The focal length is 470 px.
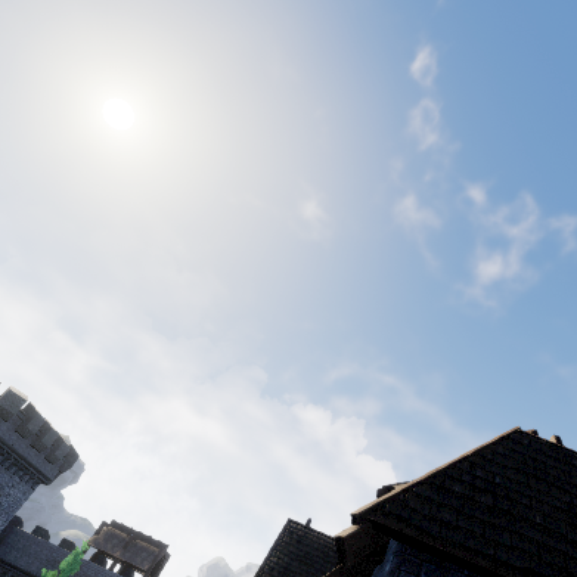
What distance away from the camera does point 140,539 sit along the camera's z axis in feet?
143

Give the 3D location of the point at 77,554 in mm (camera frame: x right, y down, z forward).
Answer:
(-15026, 19690, 34614)

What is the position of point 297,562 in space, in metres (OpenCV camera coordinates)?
(0.37, 9.92, 15.73)

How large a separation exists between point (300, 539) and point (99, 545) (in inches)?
1301

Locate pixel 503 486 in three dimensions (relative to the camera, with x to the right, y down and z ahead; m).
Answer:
(3.03, 2.79, 5.88)

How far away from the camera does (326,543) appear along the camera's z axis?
16827 millimetres

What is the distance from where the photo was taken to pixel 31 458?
39.1 meters

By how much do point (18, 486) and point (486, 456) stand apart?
141 feet

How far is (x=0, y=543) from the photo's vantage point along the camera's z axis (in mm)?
42081

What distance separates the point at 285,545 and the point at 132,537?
107 feet

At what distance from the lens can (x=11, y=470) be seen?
125ft

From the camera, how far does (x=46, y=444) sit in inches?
1551

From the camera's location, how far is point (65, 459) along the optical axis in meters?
42.9

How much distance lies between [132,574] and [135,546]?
11.4 feet

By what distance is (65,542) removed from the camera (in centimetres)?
4587

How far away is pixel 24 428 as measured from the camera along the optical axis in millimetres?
36905
